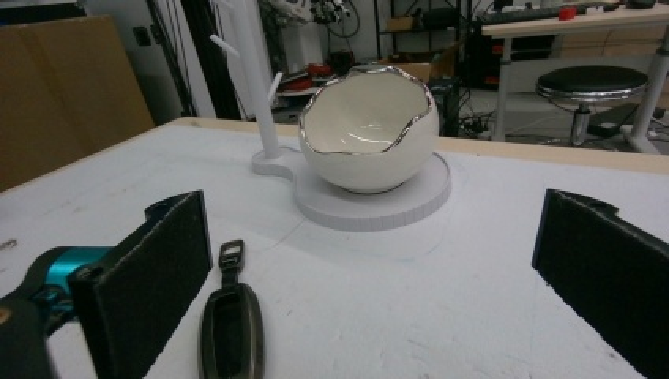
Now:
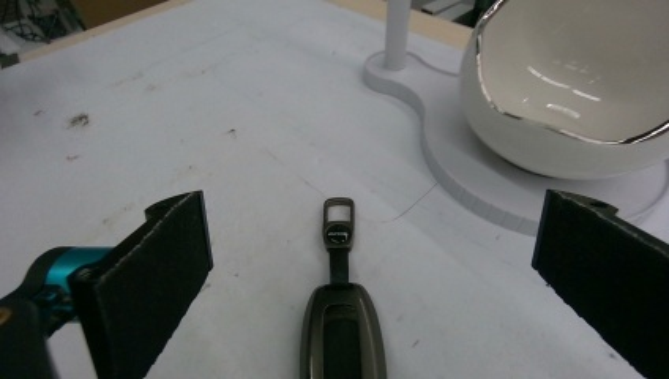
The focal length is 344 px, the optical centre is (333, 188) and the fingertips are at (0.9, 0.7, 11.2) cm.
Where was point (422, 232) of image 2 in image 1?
[294, 248]
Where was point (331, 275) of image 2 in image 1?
[223, 284]
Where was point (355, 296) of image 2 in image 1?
[239, 288]
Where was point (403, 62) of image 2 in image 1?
[278, 152]
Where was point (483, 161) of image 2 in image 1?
[334, 195]
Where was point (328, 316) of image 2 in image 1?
[219, 307]
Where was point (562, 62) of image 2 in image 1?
[366, 126]
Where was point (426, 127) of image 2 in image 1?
[295, 185]
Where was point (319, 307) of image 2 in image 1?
[211, 301]
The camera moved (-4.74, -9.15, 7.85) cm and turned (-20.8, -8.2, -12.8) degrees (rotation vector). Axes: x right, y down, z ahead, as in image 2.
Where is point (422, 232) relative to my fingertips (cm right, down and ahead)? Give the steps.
Match in image 1: (294, 248)
Lens distortion: small
Without the rotation = (294, 248) rotated by (20.8, 8.2, 12.8) degrees = (345, 118)
Disparity in y = 118 − 232 = -114 px
Pixels from centre = 118 − 188 = -70 px
Depth = (focal length × move down − pixels from centre × move ahead) / disparity = (344 × (-9.15) − (-70) × 7.85) / (-114) = (-3147.6 − (-549.5)) / (-114) = -2598.1 / (-114) = 22.8 cm
Right of the camera = (x − centre x) × depth / focal length = (422 − 333) × 22.8 / 344 = 5.9 cm
Down from the camera = (y − centre y) × depth / focal length = (232 − 188) × 22.8 / 344 = 2.9 cm
Offset = (right, down, depth) − fingertips = (5.9, 2.9, 22.8) − (0.9, 0.7, 11.2) = (5.0, 2.2, 11.6) cm
Would the fingertips close on that exact spot? no
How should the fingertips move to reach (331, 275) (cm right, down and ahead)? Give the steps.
Match in image 1: (223, 284)
Lens distortion: small
Without the rotation = (223, 284) rotated by (20.8, 8.2, 12.8) degrees = (273, 137)
Disparity in y = 137 − 275 = -138 px
Pixels from centre = 137 − 188 = -51 px
Depth = (focal length × move down − pixels from centre × move ahead) / disparity = (344 × (-9.15) − (-51) × 7.85) / (-138) = (-3147.6 − (-400.35)) / (-138) = -2747.25 / (-138) = 19.9 cm
Right of the camera = (x − centre x) × depth / focal length = (331 − 333) × 19.9 / 344 = -0.1 cm
Down from the camera = (y − centre y) × depth / focal length = (275 − 188) × 19.9 / 344 = 5.0 cm
Offset = (right, down, depth) − fingertips = (-0.1, 5.0, 19.9) − (0.9, 0.7, 11.2) = (-1.0, 4.3, 8.7) cm
Would the fingertips close on that exact spot? no
